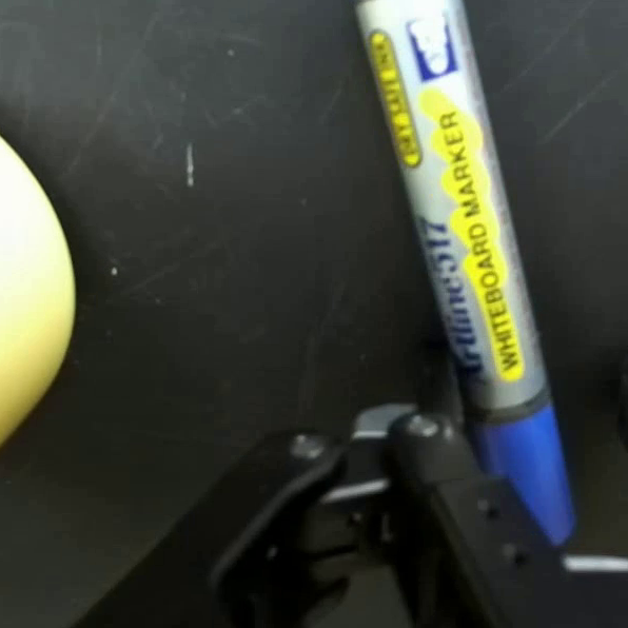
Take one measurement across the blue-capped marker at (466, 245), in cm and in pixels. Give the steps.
True size ≈ 1.8 cm
Endpoints: (424, 256), (514, 235)
Size in pixels = √((514 - 424)² + (256 - 235)²) = 92 px
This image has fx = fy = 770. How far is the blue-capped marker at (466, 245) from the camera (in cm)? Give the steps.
Distance from the camera = focal length × true size / size in pixels = 770 × 1.8 / 92 = 15.1 cm
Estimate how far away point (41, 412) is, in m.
0.183
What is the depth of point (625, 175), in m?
0.158
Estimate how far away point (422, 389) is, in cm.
14.7
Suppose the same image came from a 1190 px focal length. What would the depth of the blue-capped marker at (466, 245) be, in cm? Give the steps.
Distance from the camera = focal length × true size / size in pixels = 1190 × 1.8 / 92 = 23.3 cm
